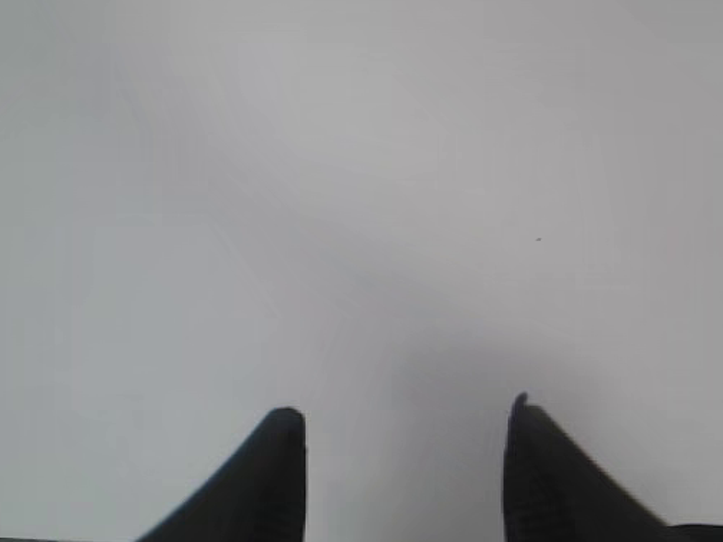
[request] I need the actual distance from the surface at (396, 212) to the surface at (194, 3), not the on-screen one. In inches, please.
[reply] 5.0
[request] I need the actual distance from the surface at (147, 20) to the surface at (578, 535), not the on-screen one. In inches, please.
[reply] 11.8
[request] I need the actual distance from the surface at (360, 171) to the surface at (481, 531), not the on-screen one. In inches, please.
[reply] 7.1
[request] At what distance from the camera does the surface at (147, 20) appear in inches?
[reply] 12.5
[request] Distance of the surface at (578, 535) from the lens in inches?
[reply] 3.1
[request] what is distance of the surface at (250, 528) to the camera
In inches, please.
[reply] 3.3
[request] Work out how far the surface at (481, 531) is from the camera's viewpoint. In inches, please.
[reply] 13.4
